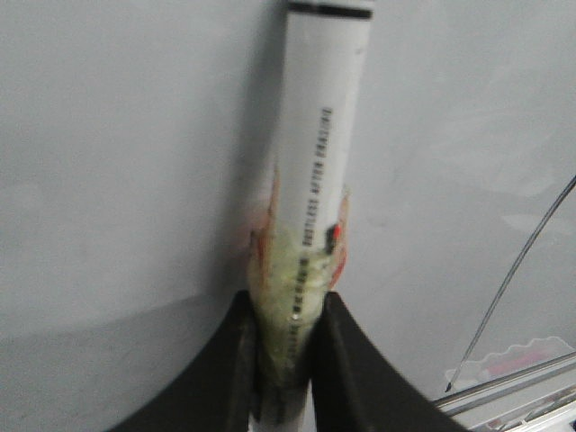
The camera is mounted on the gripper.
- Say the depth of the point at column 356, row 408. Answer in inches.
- 2.7 inches
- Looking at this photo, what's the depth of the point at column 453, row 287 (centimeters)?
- 18.6 centimeters
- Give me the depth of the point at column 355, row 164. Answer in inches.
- 4.7 inches
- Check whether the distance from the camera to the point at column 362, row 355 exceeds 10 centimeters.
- no
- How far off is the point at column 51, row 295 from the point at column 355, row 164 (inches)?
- 3.2 inches
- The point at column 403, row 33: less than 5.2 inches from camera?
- yes
